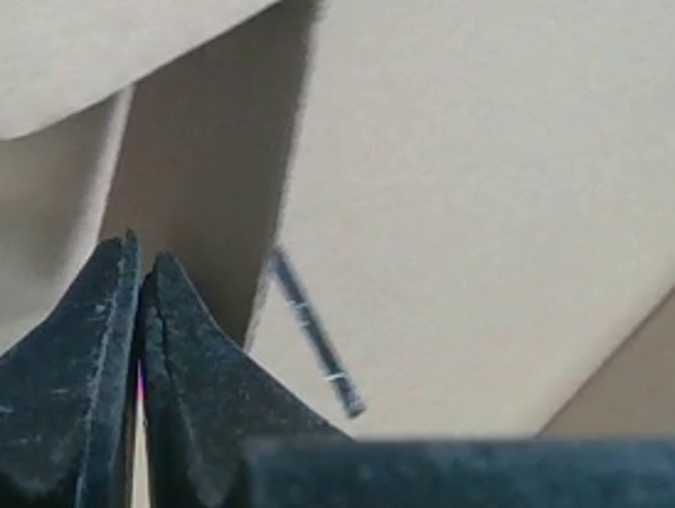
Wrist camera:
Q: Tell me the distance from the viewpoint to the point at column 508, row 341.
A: 11 inches.
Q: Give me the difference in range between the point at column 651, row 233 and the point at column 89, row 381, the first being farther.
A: 9 inches.
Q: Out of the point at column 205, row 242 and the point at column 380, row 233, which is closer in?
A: The point at column 205, row 242.
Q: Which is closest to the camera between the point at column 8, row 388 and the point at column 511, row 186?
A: The point at column 8, row 388.
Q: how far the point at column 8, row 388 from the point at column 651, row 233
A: 10 inches.
